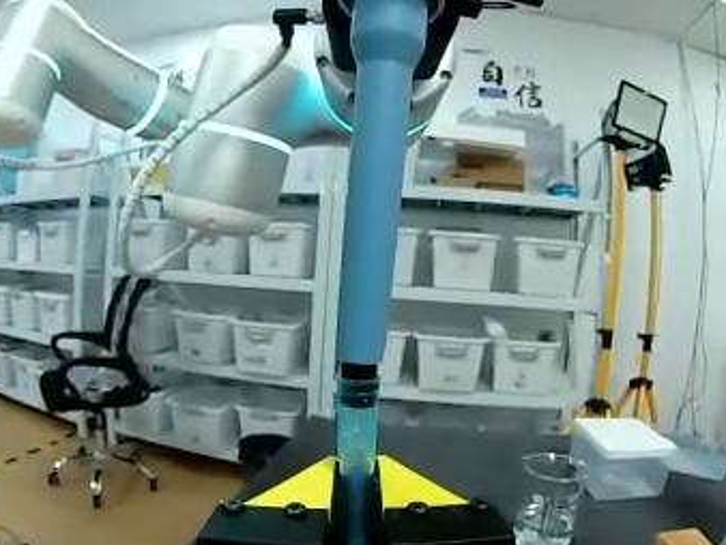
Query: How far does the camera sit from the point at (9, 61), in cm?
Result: Around 34.0 cm
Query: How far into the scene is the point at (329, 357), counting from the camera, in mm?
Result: Around 1887 mm
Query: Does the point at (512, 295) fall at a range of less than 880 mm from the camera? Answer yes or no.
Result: No
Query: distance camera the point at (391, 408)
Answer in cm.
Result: Around 206.2 cm
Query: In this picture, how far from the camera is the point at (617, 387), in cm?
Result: Around 209.6 cm
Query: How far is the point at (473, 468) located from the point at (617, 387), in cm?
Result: Around 200.5 cm
